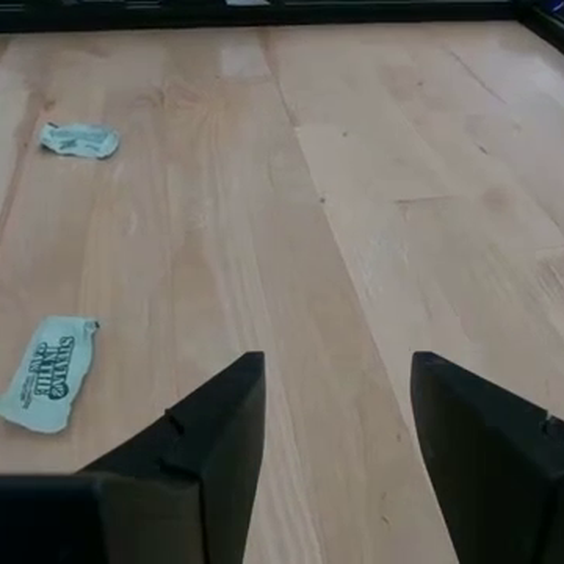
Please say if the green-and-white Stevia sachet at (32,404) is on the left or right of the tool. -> Left
